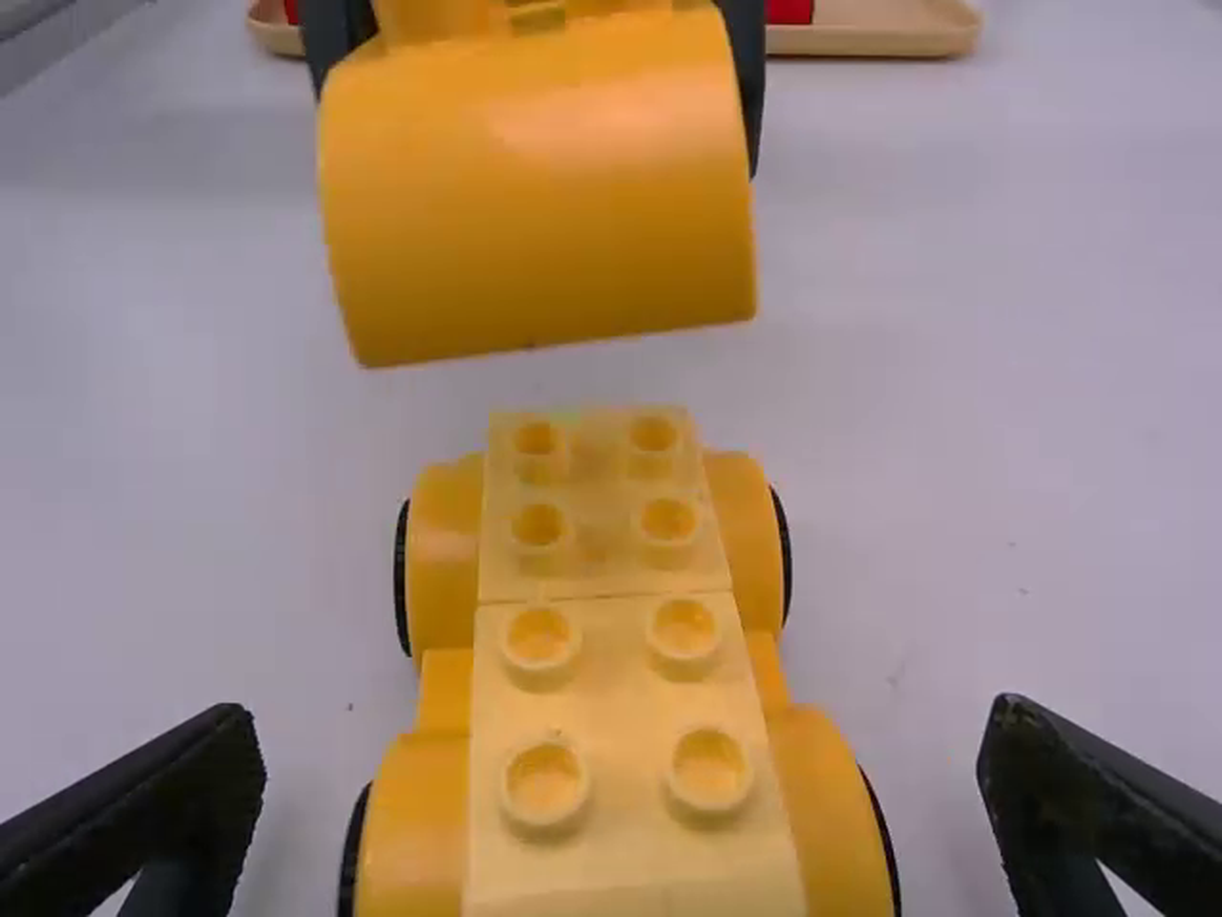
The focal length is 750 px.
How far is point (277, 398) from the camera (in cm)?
18.1
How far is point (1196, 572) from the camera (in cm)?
14.7
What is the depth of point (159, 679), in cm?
12.7
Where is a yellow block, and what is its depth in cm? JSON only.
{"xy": [531, 163], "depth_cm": 5.4}
